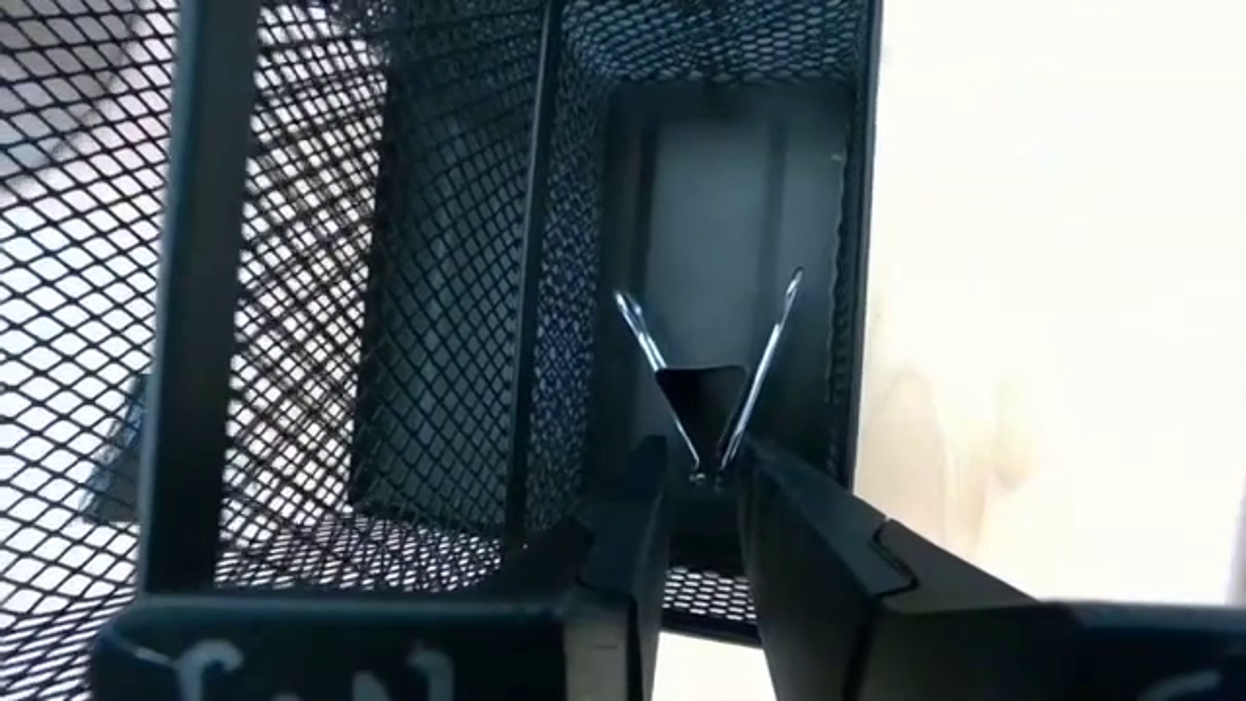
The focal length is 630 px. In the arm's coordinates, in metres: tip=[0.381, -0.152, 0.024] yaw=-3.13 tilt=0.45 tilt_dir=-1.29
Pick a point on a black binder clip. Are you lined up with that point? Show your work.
Black binder clip: pixel (701, 398)
Spot straight below the gripper: (691, 456)
Error right in the image ≈ 0.002 m
Error up in the image ≈ 0.013 m
Image right, in the arm's axes = (cos(yaw), sin(yaw)) = (cos(-3.13), sin(-3.13)) = (-1.000, -0.012)
Image up, in the arm's axes = (-sin(yaw), cos(yaw)) = (0.012, -1.000)
Move = error right × image right + error up × image up = 0.002 × (-1.000, -0.012) + 0.013 × (0.012, -1.000) = (-0.002, -0.013) m
Goal = tip + move = (0.381, -0.152) + (-0.002, -0.013) = (0.379, -0.165) m
Distance to move = √((-0.002)² + (-0.013)²) = 0.013 m
Lined up (within 0.02 m)? 0.013 < 0.02, so yes
